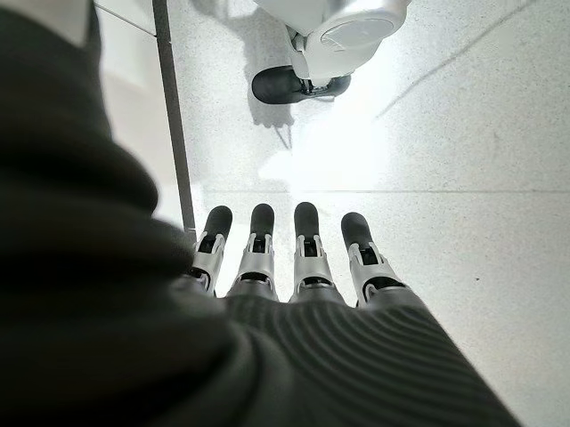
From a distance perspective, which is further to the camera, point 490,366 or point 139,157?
point 490,366

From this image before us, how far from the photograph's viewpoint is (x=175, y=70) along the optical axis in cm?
51.0

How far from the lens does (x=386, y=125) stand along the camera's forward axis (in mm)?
478

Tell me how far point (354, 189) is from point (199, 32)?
414 millimetres

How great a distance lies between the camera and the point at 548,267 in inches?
19.76

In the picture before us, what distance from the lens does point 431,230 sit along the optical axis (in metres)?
0.513

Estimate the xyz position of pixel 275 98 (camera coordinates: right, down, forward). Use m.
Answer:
(0.025, -0.215, 0.483)

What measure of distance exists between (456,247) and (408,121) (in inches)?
10.35

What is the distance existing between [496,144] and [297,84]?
36.6 centimetres

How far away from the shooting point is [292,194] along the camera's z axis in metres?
0.547

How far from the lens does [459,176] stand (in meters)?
0.482

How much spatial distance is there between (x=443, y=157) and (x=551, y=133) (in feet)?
0.599

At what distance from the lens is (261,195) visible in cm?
55.9

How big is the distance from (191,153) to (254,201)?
0.166m

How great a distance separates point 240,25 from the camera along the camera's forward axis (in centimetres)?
47.5

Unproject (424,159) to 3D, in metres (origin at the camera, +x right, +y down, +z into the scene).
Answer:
(0.296, -0.103, 0.483)

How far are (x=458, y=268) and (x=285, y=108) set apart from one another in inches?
18.17

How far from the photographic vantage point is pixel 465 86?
44.3 cm

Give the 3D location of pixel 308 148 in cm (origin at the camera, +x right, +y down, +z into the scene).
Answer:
(9.0, -13.2, 51.4)

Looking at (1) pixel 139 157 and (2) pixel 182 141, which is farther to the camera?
(2) pixel 182 141
